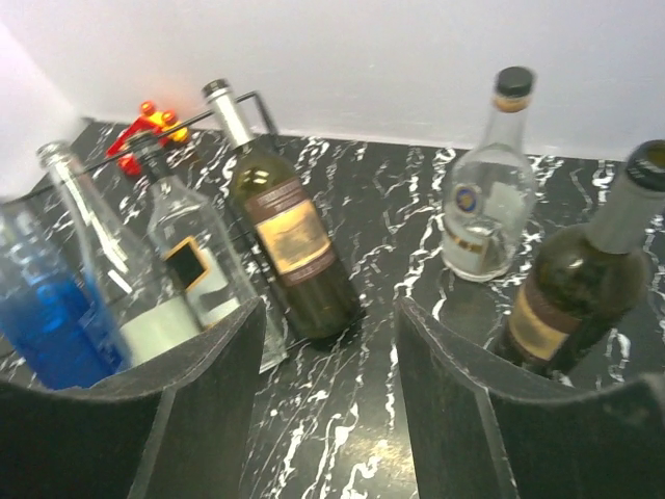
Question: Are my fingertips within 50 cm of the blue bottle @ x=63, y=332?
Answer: yes

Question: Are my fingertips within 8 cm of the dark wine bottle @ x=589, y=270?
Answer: no

